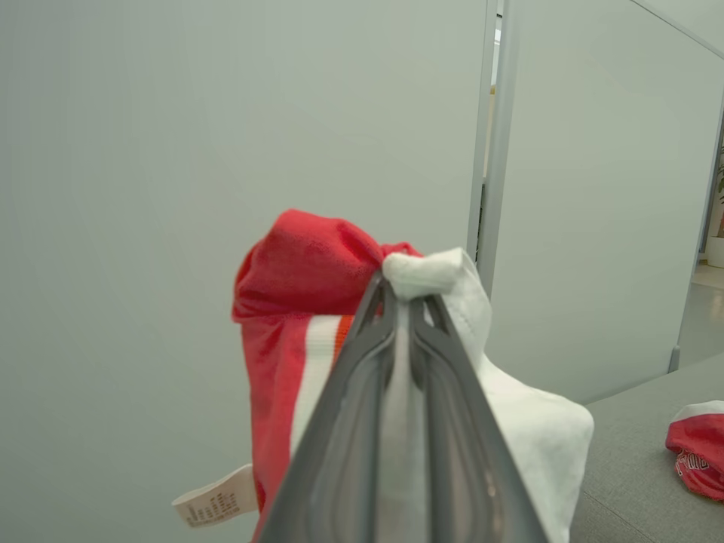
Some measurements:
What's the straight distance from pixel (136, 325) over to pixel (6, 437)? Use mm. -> 212 millimetres
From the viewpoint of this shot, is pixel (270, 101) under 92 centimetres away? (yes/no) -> Yes
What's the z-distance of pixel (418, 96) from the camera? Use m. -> 0.624 metres
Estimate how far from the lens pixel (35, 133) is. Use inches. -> 16.8 inches
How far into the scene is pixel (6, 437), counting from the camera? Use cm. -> 48.9 centimetres
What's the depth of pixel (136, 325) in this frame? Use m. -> 0.524 metres
